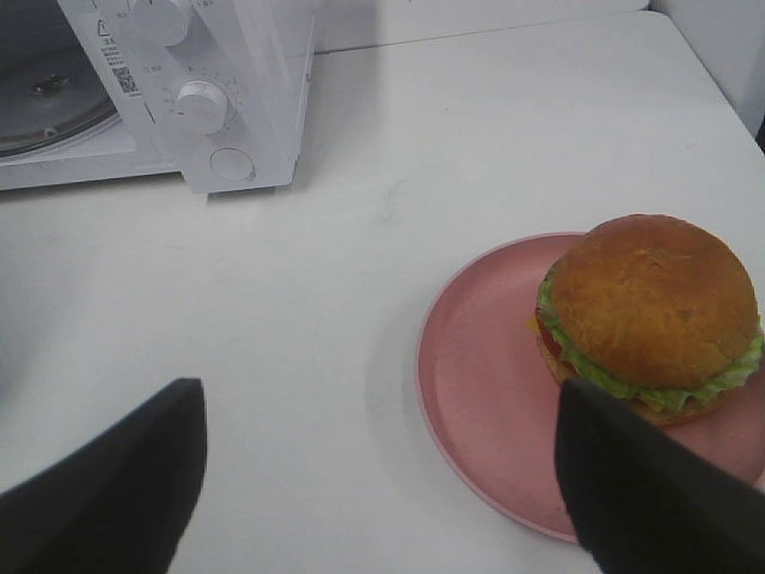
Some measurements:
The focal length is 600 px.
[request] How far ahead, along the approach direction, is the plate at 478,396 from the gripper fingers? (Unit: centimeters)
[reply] 22.4 cm
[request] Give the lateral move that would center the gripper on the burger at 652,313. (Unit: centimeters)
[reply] 13.9 cm right
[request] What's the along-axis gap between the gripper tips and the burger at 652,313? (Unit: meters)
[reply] 0.169 m
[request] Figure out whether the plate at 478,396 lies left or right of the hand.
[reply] right
